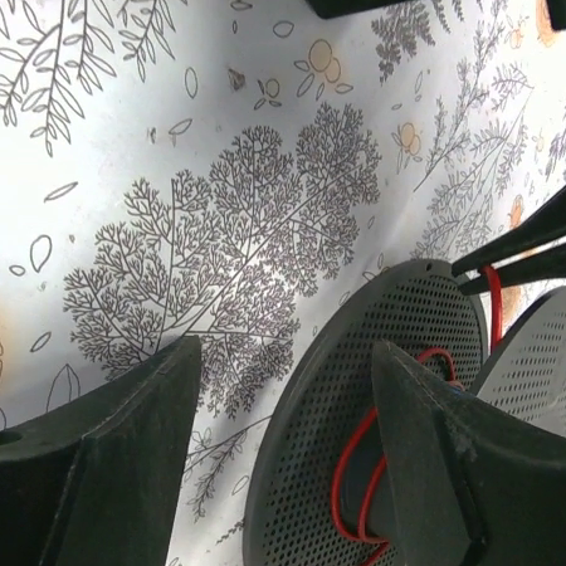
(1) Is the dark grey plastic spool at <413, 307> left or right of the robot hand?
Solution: Right
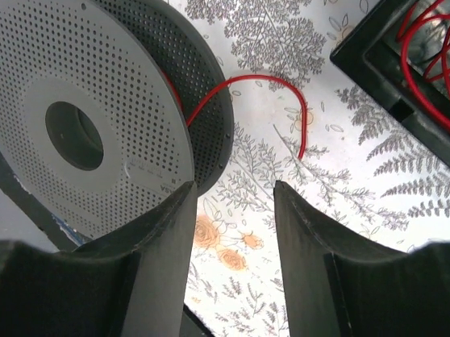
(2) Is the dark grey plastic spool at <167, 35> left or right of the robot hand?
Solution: Left
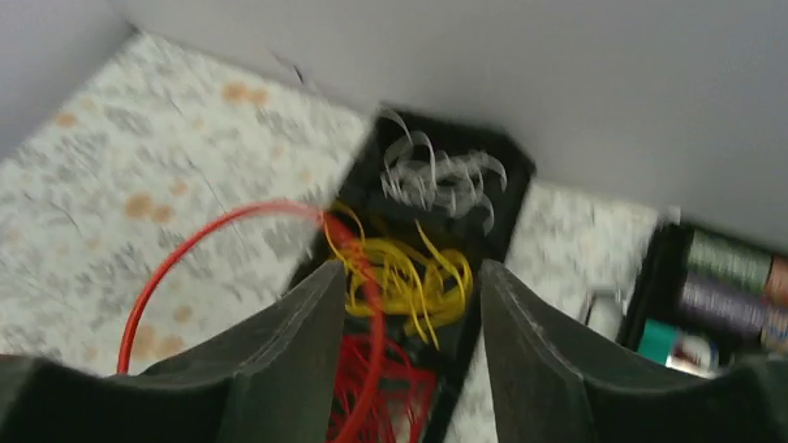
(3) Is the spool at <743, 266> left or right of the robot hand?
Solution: Right
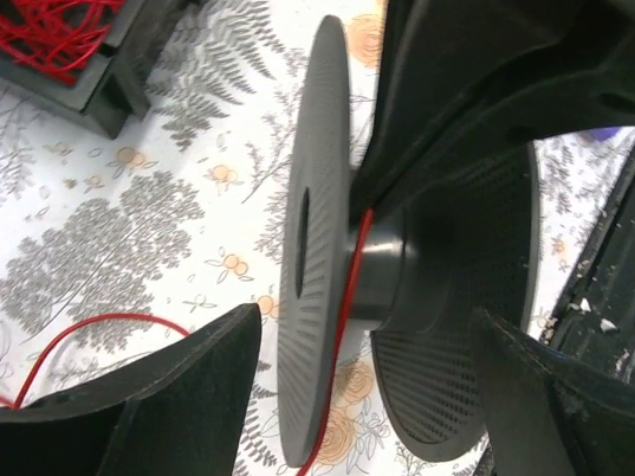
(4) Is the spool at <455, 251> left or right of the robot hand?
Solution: Right
